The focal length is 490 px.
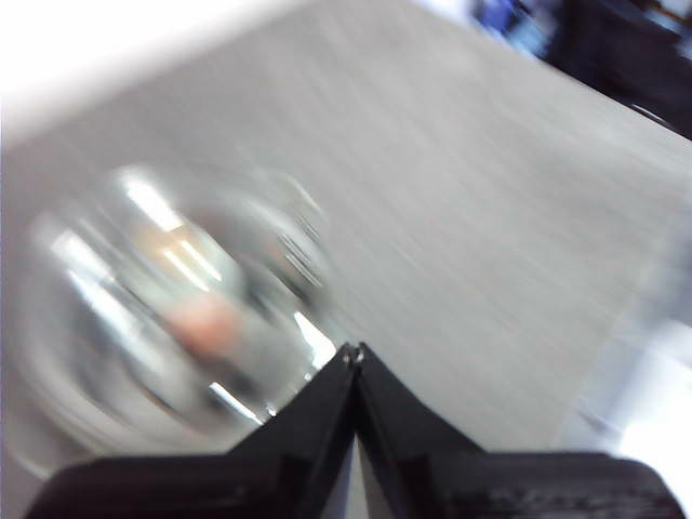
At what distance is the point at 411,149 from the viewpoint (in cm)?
72.4

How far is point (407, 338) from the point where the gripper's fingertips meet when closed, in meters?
0.41

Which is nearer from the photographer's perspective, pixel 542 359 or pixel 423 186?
pixel 542 359

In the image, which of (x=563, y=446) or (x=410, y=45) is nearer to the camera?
(x=563, y=446)

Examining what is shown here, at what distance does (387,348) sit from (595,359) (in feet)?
0.75

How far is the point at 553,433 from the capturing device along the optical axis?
0.49 meters

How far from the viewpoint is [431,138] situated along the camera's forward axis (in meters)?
0.74

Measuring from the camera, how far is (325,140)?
72.1cm

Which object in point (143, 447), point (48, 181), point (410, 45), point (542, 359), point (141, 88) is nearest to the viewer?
point (143, 447)

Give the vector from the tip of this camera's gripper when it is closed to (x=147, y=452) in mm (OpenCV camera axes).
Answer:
(-133, 97, 185)

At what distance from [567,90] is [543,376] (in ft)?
1.81

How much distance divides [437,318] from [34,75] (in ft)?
2.08

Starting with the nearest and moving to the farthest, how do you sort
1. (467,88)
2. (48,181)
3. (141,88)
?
(48,181) → (141,88) → (467,88)

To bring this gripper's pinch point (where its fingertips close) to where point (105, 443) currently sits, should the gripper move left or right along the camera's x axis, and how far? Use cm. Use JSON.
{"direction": "left", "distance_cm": 16.4}

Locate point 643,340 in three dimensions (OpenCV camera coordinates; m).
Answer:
(0.327, 0.090, 0.557)

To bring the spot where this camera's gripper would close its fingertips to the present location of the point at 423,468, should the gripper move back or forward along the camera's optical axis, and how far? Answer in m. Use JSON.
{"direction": "back", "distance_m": 0.074}

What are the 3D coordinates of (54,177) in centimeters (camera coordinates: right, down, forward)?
(-38.3, -10.6, 63.2)

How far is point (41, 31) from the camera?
646 mm

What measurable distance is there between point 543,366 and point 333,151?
0.40 meters

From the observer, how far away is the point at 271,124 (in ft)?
2.40

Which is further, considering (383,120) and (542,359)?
(383,120)

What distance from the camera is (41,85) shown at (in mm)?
691

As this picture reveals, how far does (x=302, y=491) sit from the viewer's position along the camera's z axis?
68mm

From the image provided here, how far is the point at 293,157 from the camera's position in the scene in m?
0.69

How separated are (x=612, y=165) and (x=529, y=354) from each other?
37.0 centimetres

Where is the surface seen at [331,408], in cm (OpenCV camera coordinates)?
(-0.4, 2.8, 9.4)

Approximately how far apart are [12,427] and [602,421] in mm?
565
